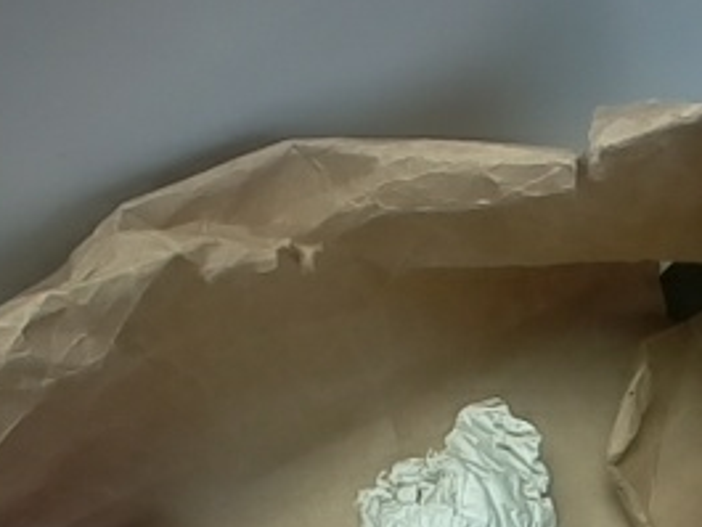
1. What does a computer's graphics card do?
It processes and renders the images that are shown on the screen.
2. How far does point x=380, y=305 lie from the point of view of this shot? I need it in centimetres. No need to be exact. Number only.
24
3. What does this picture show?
It shows creased brown paper with torn edges, a crumpled whitish wad near the bottom, and a plain grey surface behind.
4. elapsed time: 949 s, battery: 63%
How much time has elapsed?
The elapsed time is 949 s.
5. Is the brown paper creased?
Yes, it is creased.
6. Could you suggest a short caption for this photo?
Crumpled white wad on brown paper
